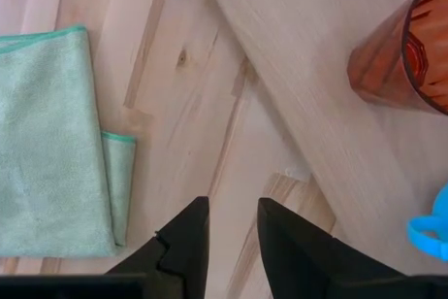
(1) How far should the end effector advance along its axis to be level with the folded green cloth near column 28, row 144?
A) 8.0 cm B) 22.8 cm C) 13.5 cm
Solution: B) 22.8 cm
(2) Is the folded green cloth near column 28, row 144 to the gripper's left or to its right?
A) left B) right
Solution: A) left
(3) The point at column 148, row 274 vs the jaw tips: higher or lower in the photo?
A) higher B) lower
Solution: B) lower
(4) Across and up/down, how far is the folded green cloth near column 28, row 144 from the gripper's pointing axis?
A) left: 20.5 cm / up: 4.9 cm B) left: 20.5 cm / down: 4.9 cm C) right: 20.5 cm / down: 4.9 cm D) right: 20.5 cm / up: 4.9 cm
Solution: B) left: 20.5 cm / down: 4.9 cm
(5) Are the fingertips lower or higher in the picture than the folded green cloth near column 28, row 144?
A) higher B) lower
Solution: B) lower
